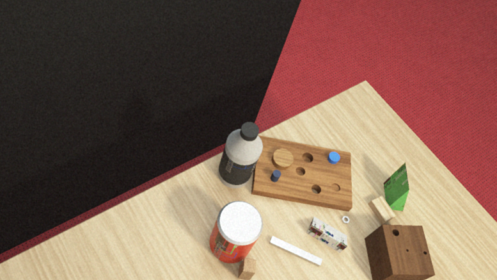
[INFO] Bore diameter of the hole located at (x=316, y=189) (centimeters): 1.9
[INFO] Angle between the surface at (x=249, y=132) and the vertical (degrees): 90
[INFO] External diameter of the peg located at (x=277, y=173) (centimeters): 1.6
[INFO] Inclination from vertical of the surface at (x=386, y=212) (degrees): 89
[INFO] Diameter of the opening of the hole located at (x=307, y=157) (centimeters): 2.3
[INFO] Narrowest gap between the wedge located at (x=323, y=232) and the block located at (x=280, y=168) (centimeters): 2.2
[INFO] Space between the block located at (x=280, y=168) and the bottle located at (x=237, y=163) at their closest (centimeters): 0.5
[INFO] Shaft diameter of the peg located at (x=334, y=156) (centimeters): 2.2
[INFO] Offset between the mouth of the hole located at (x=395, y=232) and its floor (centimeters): 1.4
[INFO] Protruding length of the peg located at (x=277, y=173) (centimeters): 2.2
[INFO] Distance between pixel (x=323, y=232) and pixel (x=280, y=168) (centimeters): 14.5
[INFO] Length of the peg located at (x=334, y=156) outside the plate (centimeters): 1.1
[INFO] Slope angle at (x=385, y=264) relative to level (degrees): 90
